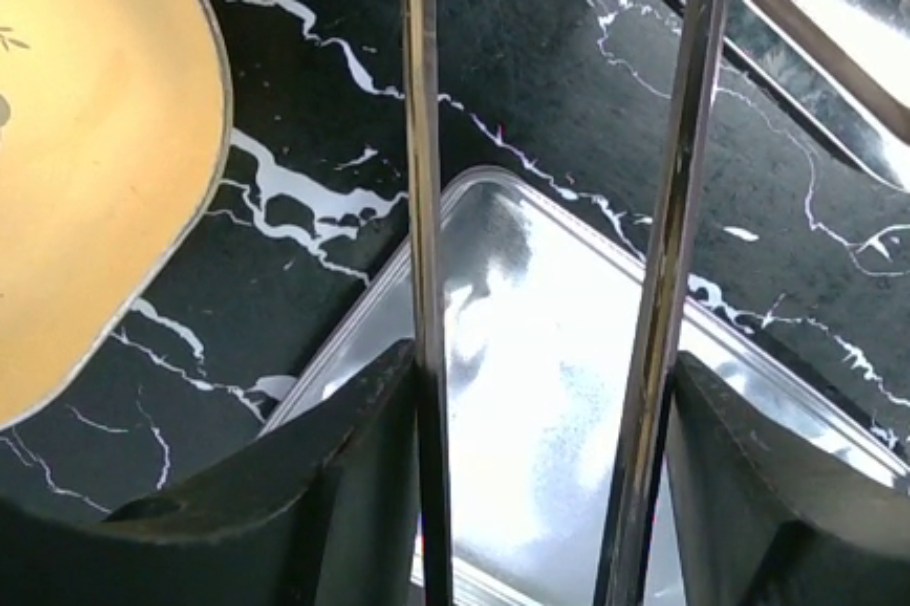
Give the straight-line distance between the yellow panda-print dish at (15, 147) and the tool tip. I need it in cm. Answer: Around 14.7 centimeters
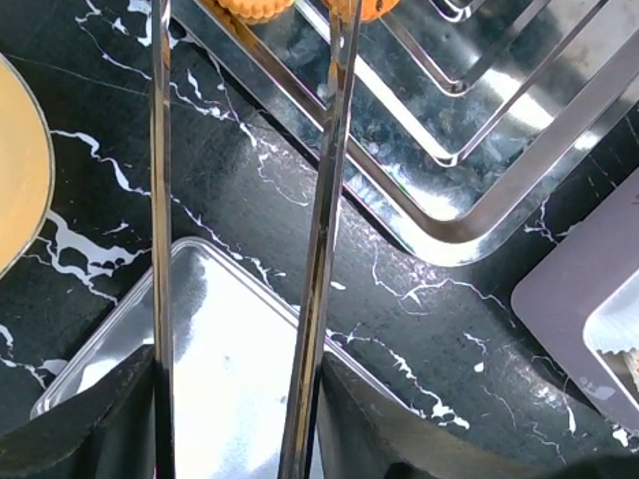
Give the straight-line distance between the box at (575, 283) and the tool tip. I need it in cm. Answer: Around 18.2 centimeters
